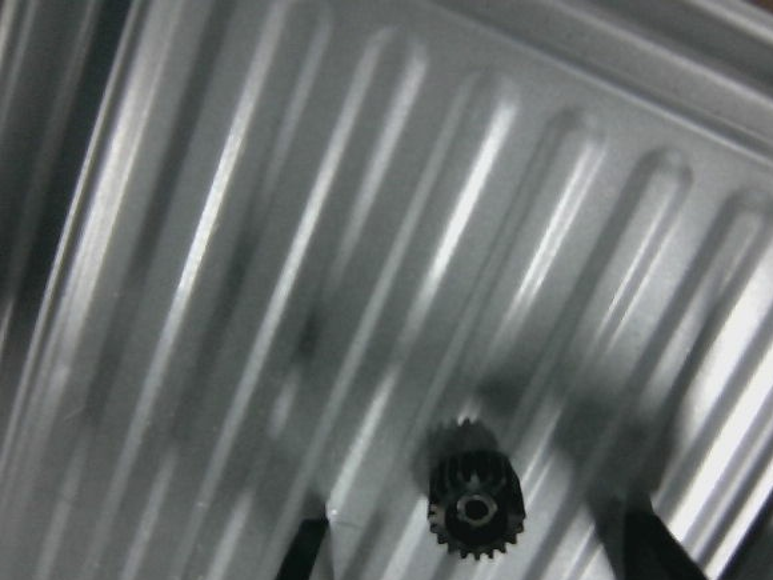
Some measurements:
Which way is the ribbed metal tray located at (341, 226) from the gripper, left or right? left
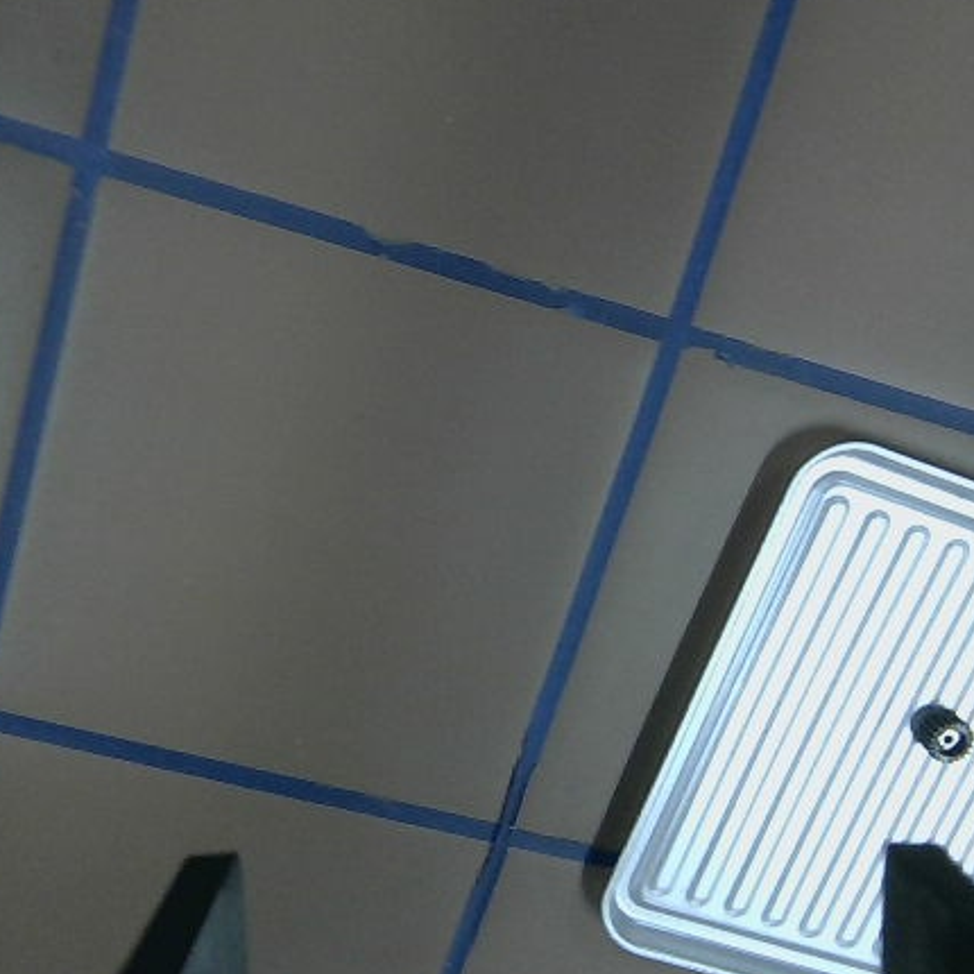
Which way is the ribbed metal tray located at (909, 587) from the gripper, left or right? right
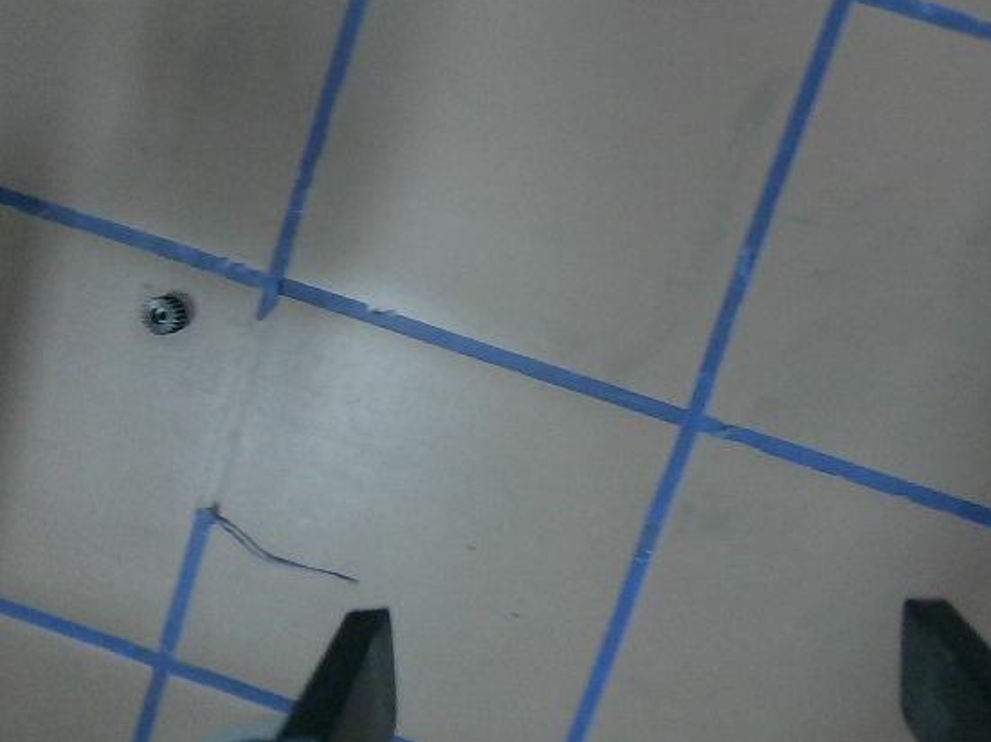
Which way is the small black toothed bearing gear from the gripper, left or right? left
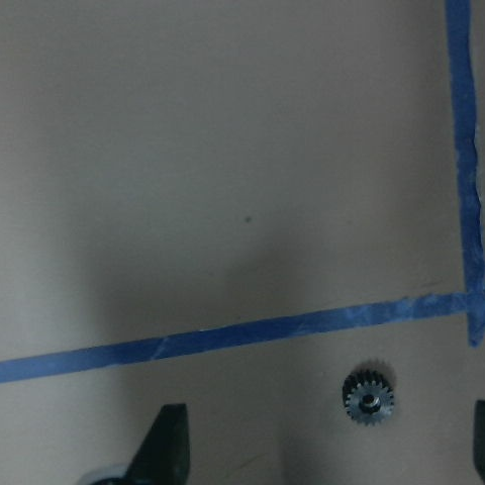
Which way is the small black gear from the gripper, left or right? right
